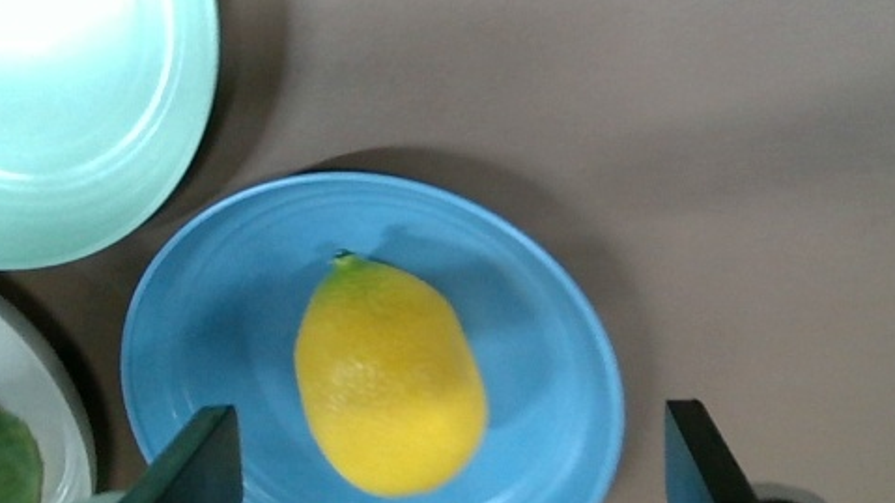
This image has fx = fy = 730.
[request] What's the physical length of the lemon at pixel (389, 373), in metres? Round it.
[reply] It's about 0.09 metres long.
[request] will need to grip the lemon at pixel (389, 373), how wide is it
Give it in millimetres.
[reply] Probably around 60 millimetres.
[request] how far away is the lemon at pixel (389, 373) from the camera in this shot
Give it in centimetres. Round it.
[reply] I'd say 24 centimetres.
